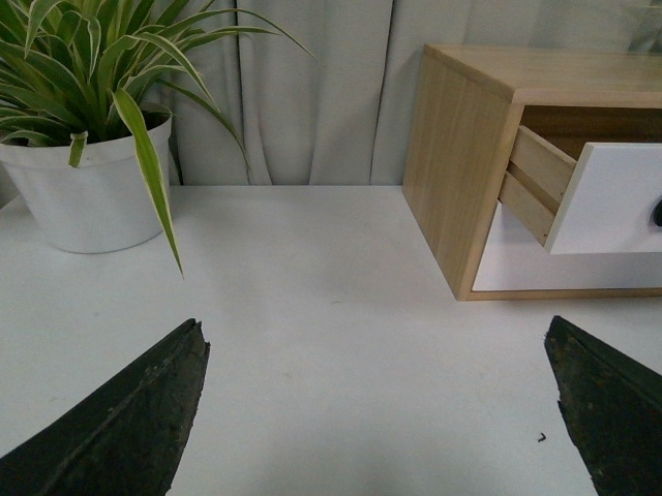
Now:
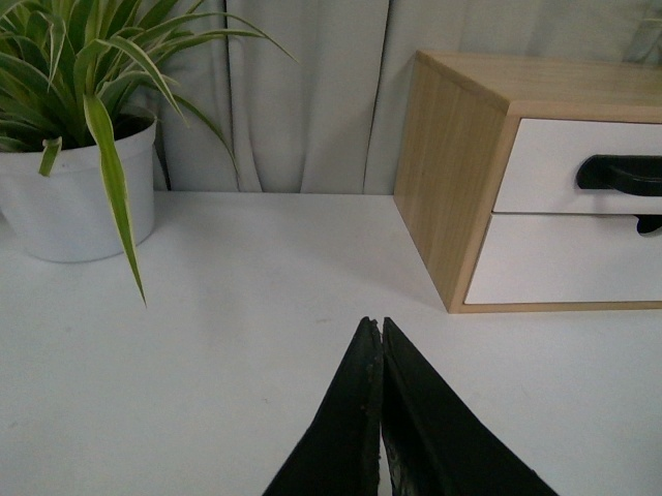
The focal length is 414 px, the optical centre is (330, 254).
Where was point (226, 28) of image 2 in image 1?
[236, 25]
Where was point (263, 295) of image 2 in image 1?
[278, 282]
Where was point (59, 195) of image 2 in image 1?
[82, 188]
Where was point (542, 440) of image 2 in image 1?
[549, 413]
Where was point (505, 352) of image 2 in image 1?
[512, 333]
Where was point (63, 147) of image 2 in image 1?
[88, 141]
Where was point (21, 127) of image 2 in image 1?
[47, 122]
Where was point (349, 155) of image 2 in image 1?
[357, 147]
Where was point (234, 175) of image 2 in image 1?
[245, 168]
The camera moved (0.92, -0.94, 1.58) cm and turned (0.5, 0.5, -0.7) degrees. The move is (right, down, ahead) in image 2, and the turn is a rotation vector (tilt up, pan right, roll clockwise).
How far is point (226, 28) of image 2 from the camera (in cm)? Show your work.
Same point in image 1: (236, 25)
Lens distortion: small
Corrected for the turn = (236, 25) rotated by (-0.5, -0.5, 0.7) degrees = (235, 28)
Shift in x = 235 − 226 = 9 px, too small to triangulate
Depth ≈ 48.1 cm
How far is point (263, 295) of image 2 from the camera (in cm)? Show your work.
Same point in image 1: (278, 282)
Lens distortion: small
Corrected for the turn = (278, 282) rotated by (-0.5, -0.5, 0.7) degrees = (274, 285)
Shift in x = 274 − 263 = 11 px
Pixels from centre = 274 − 330 = -56 px
Depth = (focal length × move right − pixels from centre × move ahead) ÷ shift = (414 × 0.92 − (-56) × 1.58) ÷ 11 = (380.88 − (-88.48)) ÷ 11 = 469.36 ÷ 11 = 42.7 cm
